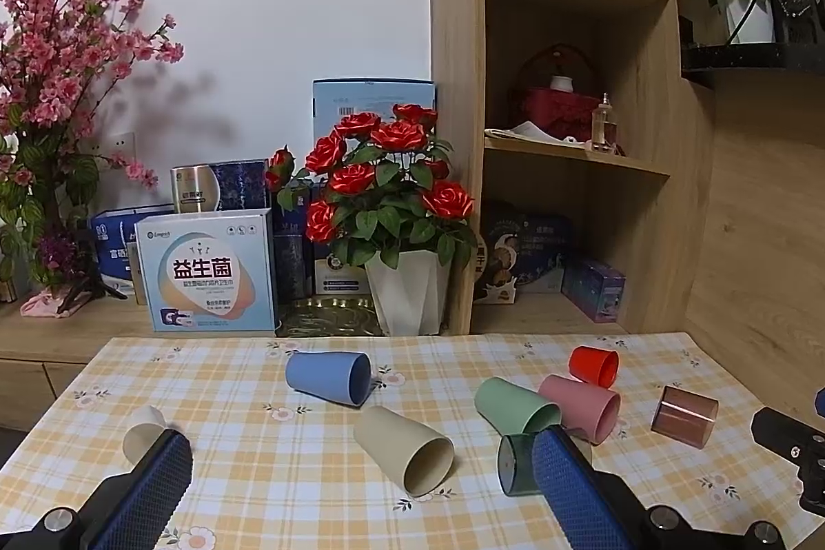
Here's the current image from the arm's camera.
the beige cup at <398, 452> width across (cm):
6
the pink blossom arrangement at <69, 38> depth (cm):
66
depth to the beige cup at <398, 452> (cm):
40
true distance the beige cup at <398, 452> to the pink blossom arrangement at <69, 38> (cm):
108
